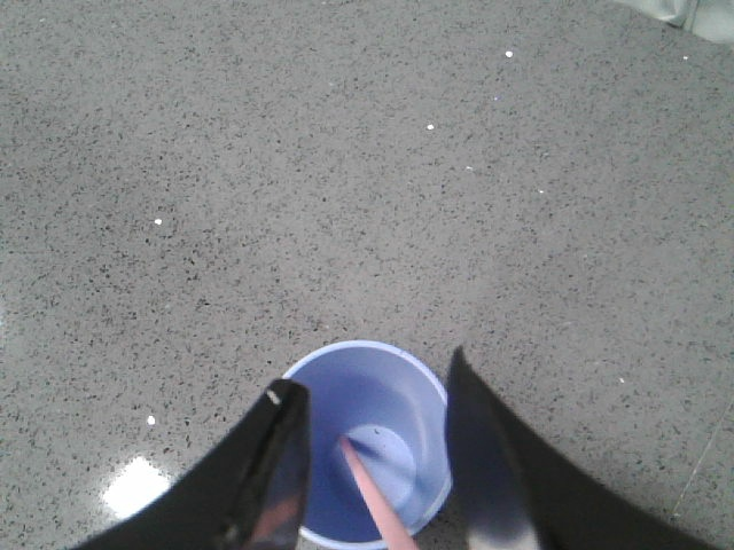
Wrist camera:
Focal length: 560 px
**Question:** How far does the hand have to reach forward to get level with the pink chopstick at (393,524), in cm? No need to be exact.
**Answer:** 2

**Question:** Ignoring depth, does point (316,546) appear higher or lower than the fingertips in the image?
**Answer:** lower

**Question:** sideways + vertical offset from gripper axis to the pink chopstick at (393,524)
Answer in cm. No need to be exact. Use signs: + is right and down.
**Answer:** 1, 5

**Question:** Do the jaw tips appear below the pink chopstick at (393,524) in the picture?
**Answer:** no

